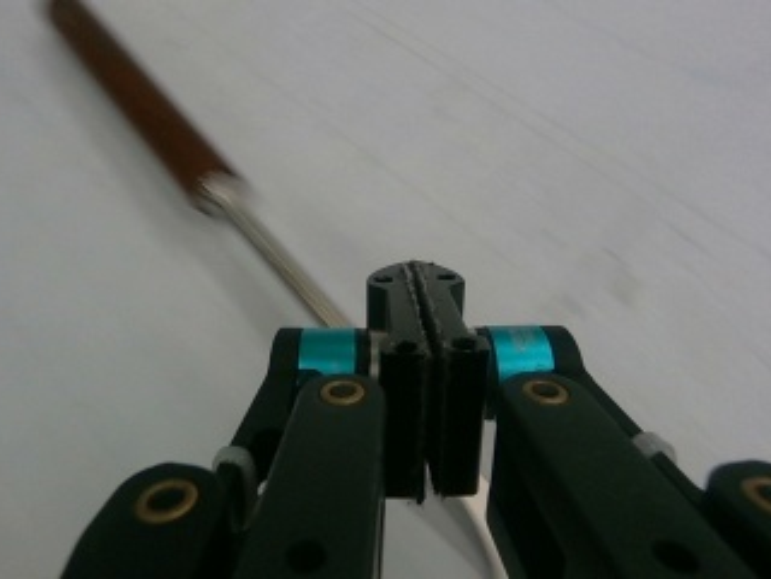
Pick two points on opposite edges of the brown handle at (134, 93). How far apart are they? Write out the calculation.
Actual span ≈ 1.5 cm
Endpoints: (120, 106), (151, 79)
Span in pixels = √((151 − 120)² + (106 − 79)²) = 41 px
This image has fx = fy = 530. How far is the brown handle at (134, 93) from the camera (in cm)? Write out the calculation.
Depth = focal length × actual span / span in pixels = 530 × 1.5 / 41 = 19.4 cm
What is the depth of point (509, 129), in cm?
18.7
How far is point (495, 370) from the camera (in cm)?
8.2
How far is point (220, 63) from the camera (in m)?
0.206
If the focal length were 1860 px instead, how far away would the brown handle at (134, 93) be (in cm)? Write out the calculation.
Depth = focal length × actual span / span in pixels = 1860 × 1.5 / 41 = 68.0 cm
